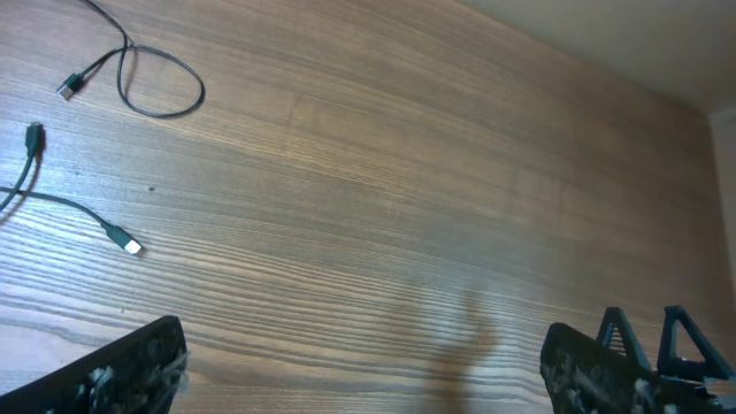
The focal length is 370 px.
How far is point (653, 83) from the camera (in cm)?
81.7
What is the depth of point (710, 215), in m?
0.806
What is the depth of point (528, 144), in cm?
65.2
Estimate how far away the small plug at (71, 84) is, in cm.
39.6
